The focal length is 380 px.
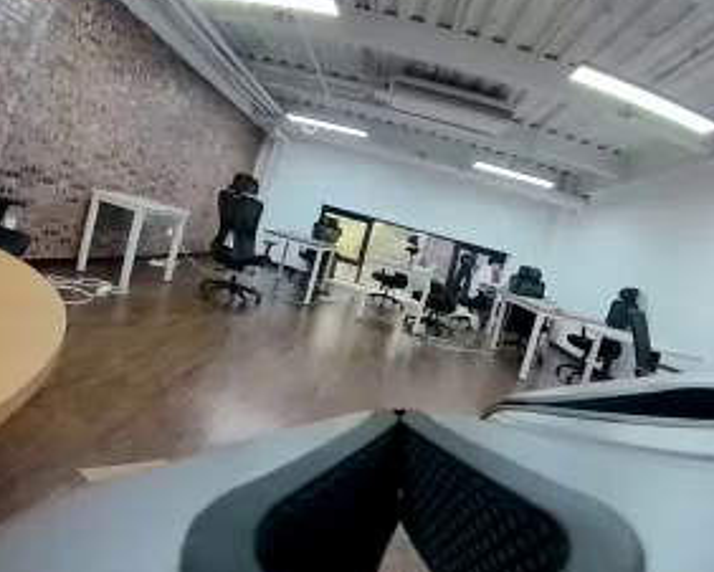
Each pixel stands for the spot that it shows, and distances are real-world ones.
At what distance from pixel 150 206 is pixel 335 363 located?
2.119 m

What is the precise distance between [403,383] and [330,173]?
146.51 inches

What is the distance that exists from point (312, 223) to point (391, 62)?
271.6 centimetres

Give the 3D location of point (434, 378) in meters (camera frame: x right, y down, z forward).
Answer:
(0.633, 0.782, 3.162)

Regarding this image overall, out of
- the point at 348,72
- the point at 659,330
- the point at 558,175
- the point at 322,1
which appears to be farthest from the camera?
the point at 558,175

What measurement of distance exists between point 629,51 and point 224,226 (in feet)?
12.866

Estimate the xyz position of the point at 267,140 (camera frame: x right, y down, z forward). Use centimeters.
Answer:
(-157.9, -246.4, 620.0)

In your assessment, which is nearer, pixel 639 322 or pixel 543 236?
pixel 639 322

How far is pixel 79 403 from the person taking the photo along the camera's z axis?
145.0 centimetres

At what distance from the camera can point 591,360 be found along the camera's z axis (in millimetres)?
3515

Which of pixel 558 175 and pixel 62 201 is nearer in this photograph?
pixel 62 201

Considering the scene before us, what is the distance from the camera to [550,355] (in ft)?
15.592

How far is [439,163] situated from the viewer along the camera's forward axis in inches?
205.22

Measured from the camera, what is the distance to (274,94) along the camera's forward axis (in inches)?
205.76

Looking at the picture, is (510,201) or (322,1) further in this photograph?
(510,201)

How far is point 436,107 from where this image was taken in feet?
12.563

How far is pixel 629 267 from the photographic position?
12.956 feet

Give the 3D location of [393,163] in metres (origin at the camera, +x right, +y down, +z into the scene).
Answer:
(0.534, -1.819, 5.449)

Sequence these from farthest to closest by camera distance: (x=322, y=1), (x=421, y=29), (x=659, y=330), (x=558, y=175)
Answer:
(x=558, y=175)
(x=659, y=330)
(x=421, y=29)
(x=322, y=1)

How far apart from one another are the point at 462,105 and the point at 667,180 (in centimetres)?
253.4

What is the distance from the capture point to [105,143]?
305.0cm

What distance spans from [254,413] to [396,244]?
4.029 meters

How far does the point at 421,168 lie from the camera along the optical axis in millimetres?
5393
